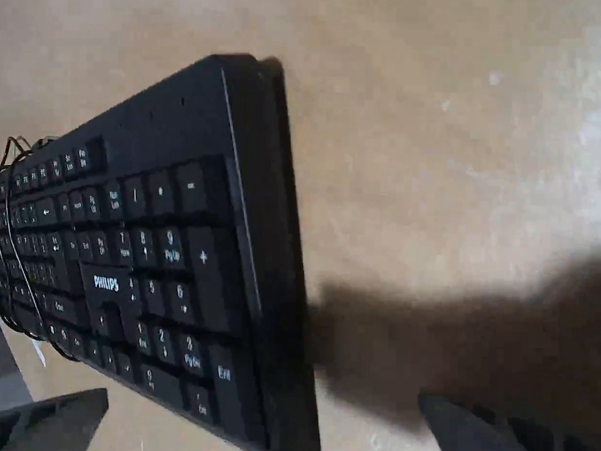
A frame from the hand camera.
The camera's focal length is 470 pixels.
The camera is 10.5 centimetres above the work surface.
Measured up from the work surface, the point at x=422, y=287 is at 0.0 centimetres.
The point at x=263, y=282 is 1.6 centimetres above the work surface.
